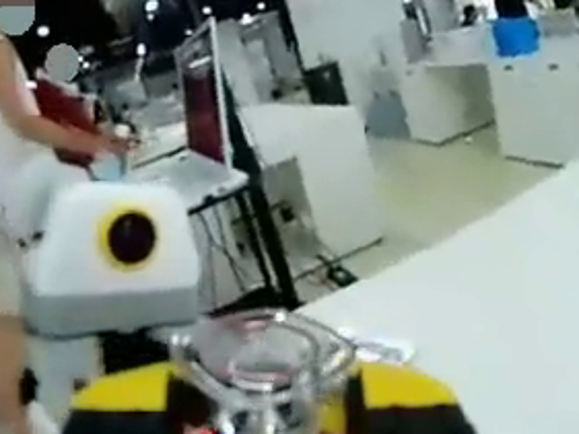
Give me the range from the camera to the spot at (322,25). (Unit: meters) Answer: ~4.35 metres
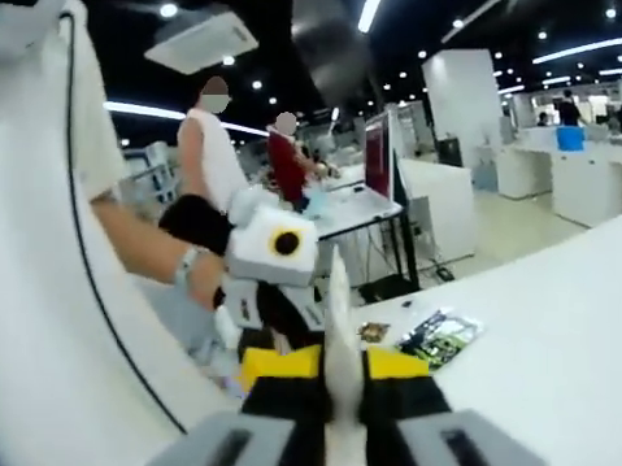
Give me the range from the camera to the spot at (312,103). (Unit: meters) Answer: ~4.66 metres
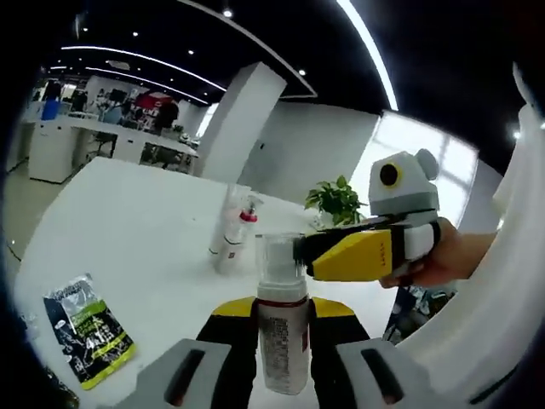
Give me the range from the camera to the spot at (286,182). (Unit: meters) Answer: ~3.14 metres
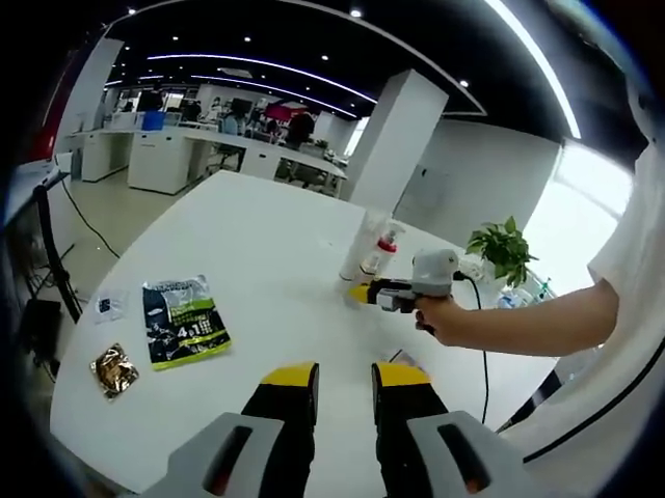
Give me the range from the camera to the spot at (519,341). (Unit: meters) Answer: ~0.22 metres
